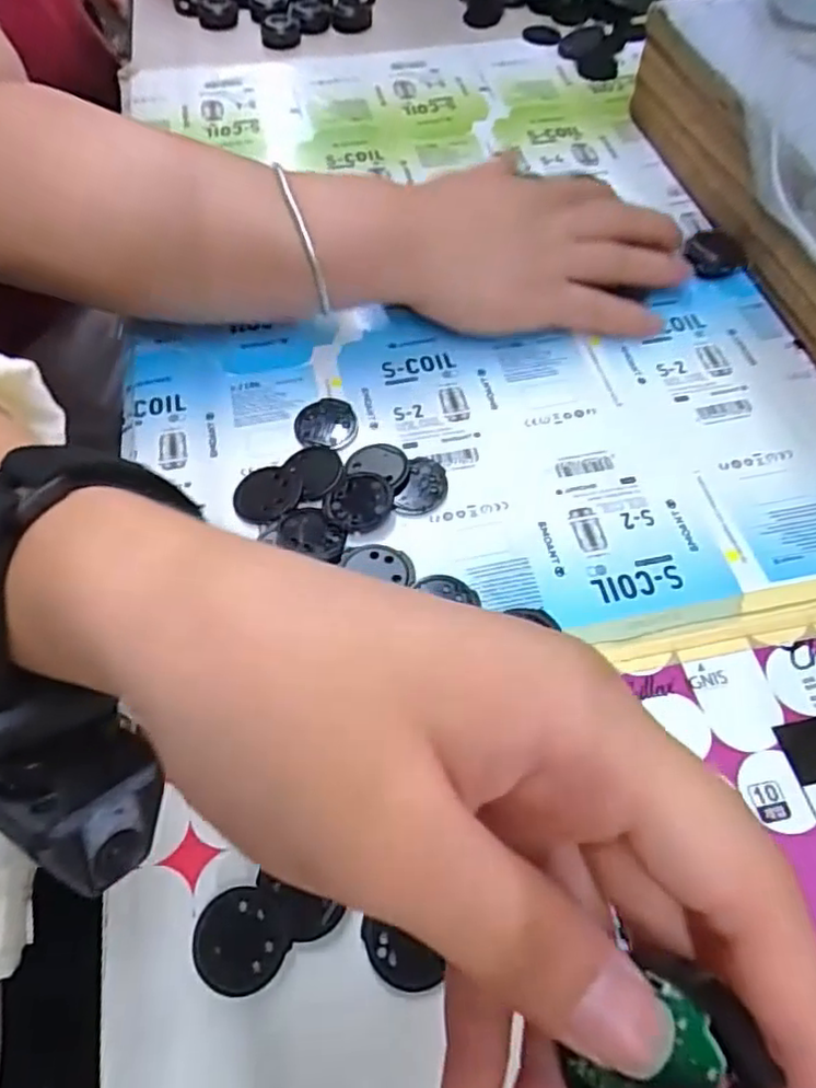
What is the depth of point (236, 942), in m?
0.219
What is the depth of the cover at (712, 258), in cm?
38.2
